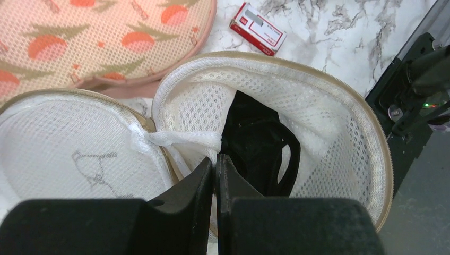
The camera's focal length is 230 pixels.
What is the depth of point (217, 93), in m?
0.148
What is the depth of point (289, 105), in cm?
18.6
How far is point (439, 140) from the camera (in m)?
0.382
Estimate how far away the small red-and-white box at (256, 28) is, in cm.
29.7
